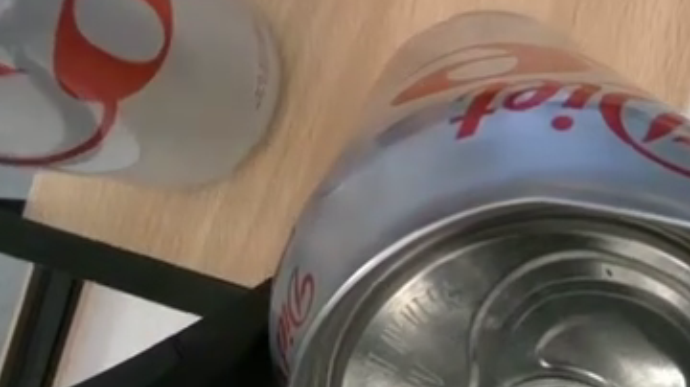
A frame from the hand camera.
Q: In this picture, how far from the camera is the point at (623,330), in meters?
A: 0.068 meters
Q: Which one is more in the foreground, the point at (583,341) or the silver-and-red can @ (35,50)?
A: the point at (583,341)
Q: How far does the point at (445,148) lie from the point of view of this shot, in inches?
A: 3.0 inches
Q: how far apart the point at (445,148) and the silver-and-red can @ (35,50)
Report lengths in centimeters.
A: 7.0 centimeters
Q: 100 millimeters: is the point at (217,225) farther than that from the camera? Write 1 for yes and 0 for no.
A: 1
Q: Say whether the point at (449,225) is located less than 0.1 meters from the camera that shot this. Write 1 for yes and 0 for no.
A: 1
